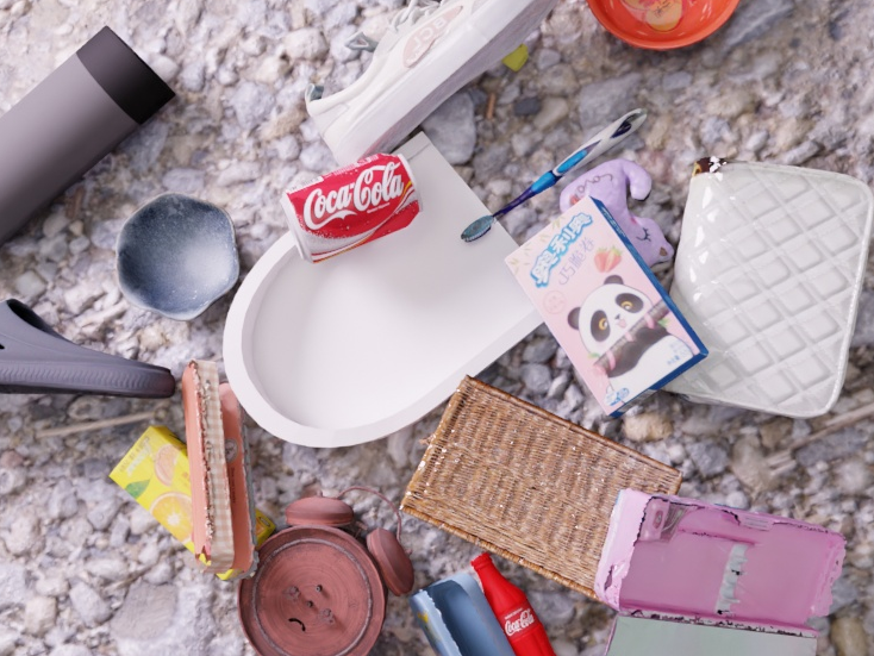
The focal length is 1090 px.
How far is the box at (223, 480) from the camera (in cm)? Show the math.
Edges: (210, 361), (224, 572)
Real size ≈ 17.2 cm
Size in the image = √((224 - 210)² + (572 - 361)²) = 211 px
Distance from the camera = focal length · real size / size in the image = 1090 · 17.2 / 211 = 88.9 cm
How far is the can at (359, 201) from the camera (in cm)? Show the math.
Edges: (290, 230), (414, 181)
Real size ≈ 10.8 cm
Size in the image = √((414 - 290)² + (230 - 181)²) = 133 px
Distance from the camera = focal length · real size / size in the image = 1090 · 10.8 / 133 = 88.5 cm
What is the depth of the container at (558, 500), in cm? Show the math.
Edges: (452, 394), (674, 493)
Real size ≈ 18.7 cm
Size in the image = √((674 - 452)² + (493 - 394)²) = 243 px
Distance from the camera = focal length · real size / size in the image = 1090 · 18.7 / 243 = 83.9 cm
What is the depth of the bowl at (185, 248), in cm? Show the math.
Edges: (178, 193), (178, 320)
Real size ≈ 10.9 cm
Size in the image = 320 - 193 = 127 px
Distance from the camera = focal length · real size / size in the image = 1090 · 10.9 / 127 = 93.6 cm
